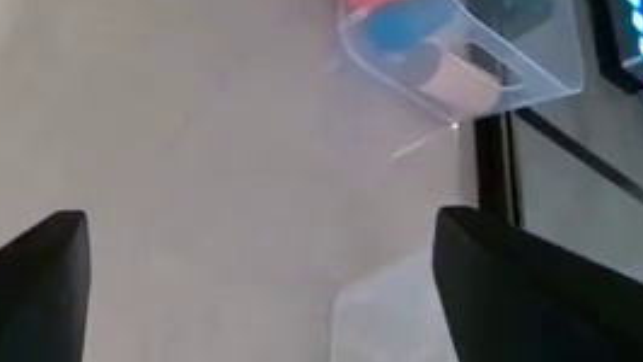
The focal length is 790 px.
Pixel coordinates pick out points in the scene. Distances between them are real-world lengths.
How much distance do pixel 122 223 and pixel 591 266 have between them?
0.26 metres

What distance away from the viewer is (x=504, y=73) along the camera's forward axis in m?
0.48

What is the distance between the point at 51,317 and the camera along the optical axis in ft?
0.27

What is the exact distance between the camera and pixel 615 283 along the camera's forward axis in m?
0.09

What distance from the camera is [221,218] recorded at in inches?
14.42

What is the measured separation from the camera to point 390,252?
450 mm

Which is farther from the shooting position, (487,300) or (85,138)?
(85,138)

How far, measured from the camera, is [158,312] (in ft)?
1.06

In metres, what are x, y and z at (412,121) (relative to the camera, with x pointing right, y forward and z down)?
(0.055, 0.507, -0.038)

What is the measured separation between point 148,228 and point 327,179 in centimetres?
12.5

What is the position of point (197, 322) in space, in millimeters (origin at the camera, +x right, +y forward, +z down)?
(-55, 338, 61)

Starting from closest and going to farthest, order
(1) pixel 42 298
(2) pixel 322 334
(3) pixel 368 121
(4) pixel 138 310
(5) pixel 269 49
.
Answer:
1. (1) pixel 42 298
2. (4) pixel 138 310
3. (2) pixel 322 334
4. (5) pixel 269 49
5. (3) pixel 368 121

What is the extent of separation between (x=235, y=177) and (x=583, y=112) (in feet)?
8.78

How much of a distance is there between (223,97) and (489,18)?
26.6 centimetres

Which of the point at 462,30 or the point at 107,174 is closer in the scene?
the point at 107,174

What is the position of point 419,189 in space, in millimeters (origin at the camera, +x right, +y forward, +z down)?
(57, 488, 4)

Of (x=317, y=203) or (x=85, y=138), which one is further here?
(x=317, y=203)

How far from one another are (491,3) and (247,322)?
335 mm

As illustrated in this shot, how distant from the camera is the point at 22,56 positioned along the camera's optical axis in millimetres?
312

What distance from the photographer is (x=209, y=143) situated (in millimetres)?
374

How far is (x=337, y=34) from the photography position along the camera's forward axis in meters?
0.48

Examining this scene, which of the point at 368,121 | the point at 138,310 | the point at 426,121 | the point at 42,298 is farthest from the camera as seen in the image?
the point at 426,121

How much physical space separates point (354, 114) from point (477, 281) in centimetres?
37.1
